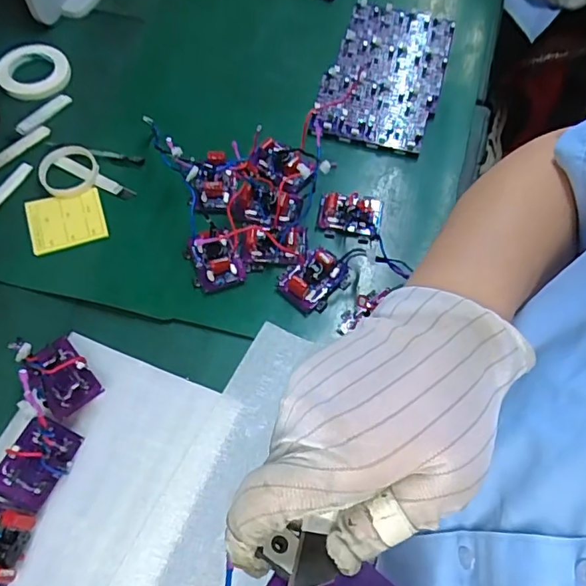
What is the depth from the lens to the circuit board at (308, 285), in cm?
74.2
